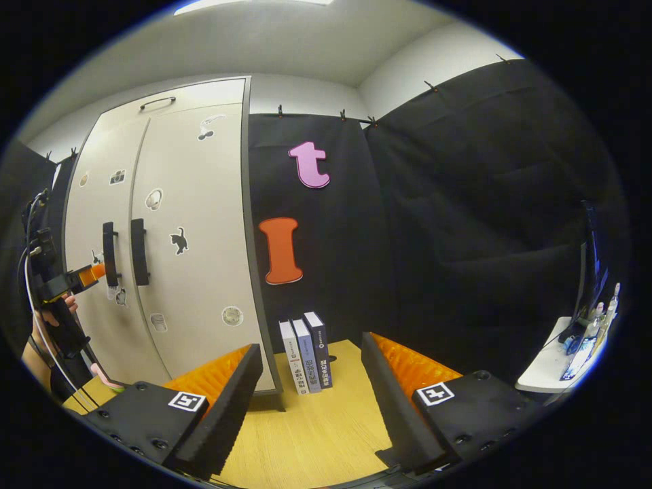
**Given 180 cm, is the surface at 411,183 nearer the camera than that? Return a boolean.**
true

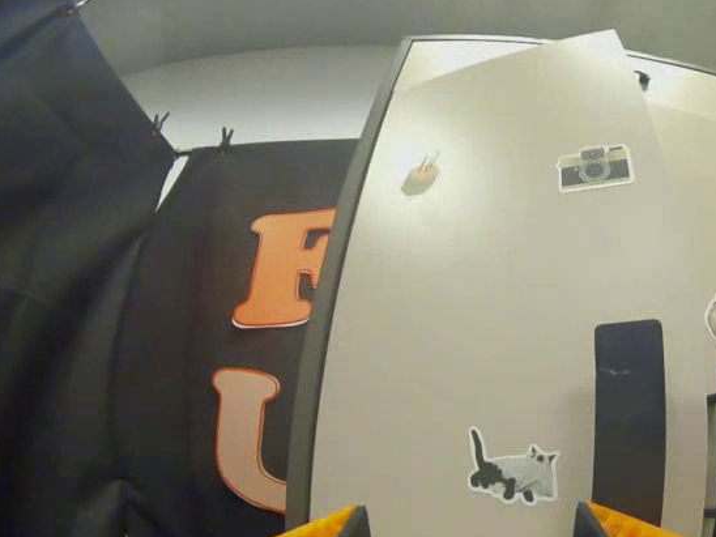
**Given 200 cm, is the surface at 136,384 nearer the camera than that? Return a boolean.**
true

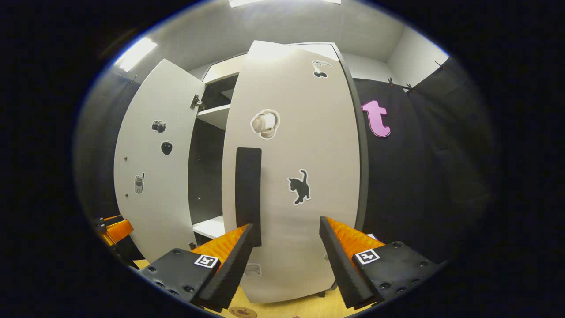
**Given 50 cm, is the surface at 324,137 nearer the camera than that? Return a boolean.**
true

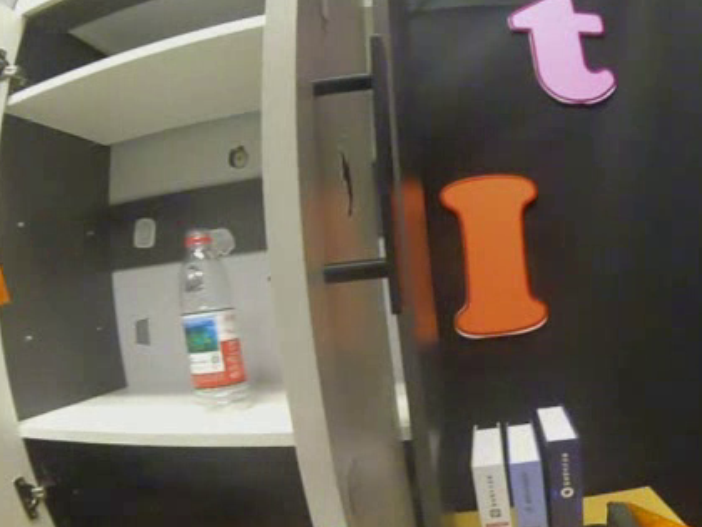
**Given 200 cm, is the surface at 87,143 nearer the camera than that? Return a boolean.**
true

